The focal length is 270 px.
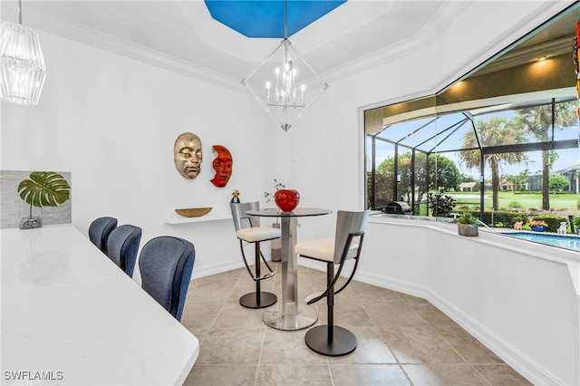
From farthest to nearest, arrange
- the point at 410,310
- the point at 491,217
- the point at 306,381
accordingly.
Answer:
the point at 410,310 > the point at 491,217 > the point at 306,381

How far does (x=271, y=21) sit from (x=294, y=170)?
80.4 inches

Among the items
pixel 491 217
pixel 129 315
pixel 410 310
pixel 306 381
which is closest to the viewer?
pixel 129 315

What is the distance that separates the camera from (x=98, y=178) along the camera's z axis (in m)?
2.81

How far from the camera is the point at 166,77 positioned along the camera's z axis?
335 cm

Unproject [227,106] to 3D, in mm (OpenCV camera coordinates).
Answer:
(-930, -1297, 3996)

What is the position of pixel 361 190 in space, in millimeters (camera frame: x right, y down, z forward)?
(945, -30, 3541)

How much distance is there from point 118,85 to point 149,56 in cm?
54

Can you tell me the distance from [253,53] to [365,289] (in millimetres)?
3281

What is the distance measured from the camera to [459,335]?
2.19m

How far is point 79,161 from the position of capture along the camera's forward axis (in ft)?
8.84

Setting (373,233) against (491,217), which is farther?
(373,233)

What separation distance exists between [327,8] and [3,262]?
3272mm

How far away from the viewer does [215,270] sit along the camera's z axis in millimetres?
3779

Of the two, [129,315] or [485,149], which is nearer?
[129,315]

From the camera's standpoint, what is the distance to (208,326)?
234 centimetres

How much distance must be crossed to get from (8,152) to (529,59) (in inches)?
167

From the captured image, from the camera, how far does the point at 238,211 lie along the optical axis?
9.06 ft

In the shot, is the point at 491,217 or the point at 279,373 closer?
the point at 279,373

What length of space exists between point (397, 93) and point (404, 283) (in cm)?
222

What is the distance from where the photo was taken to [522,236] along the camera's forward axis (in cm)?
192

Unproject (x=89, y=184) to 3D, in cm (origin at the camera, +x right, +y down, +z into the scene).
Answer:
(-207, -9, 275)

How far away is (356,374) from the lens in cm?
173
